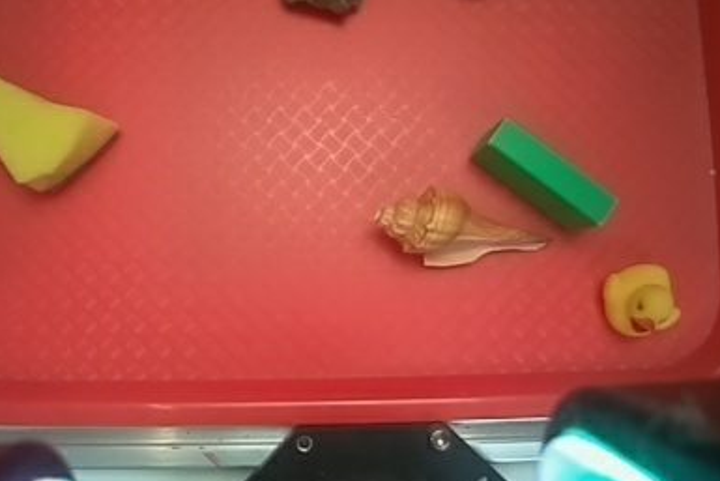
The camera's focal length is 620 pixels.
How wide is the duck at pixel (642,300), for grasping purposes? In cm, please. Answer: 3.0 cm
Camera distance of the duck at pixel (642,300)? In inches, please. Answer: 10.6 in
